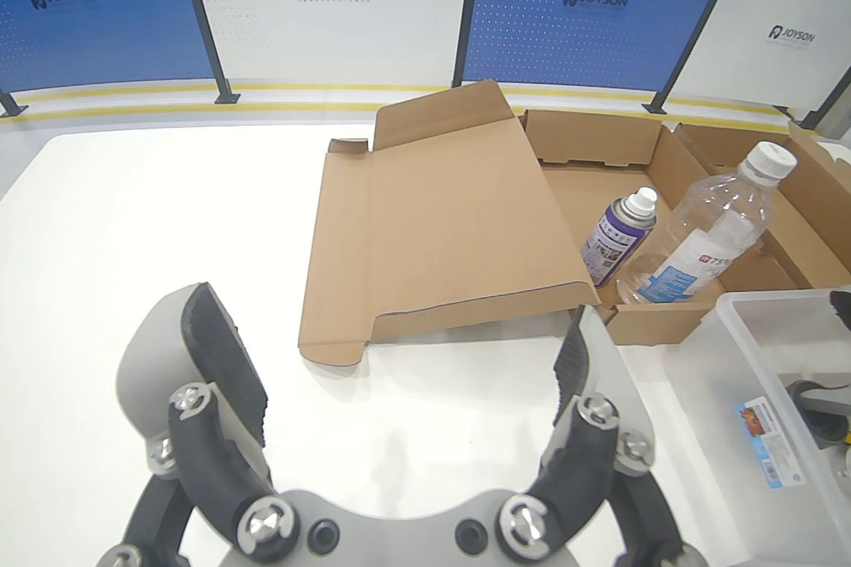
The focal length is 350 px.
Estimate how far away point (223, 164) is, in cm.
48.3
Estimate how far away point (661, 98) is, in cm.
225.7
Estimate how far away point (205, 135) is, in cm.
52.2
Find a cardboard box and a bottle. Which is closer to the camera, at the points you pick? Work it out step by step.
Cardboard box: pixel (442, 228), depth ≈ 38.2 cm
Bottle: pixel (723, 215), depth ≈ 26.9 cm
Comparison: 26.9 < 38.2
Closer: bottle
